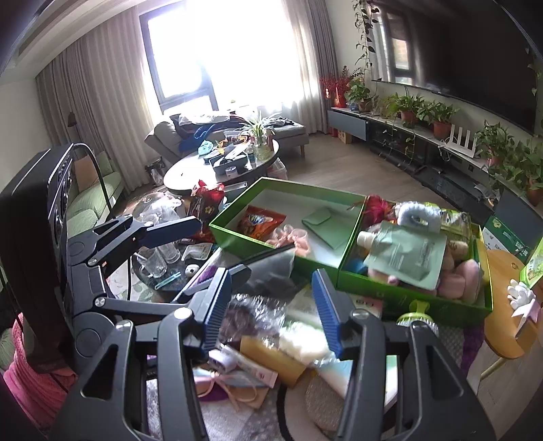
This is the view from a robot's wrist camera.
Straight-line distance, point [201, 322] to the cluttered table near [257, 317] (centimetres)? 17.6
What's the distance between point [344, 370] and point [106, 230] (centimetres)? 29.2
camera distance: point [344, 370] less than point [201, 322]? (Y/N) N
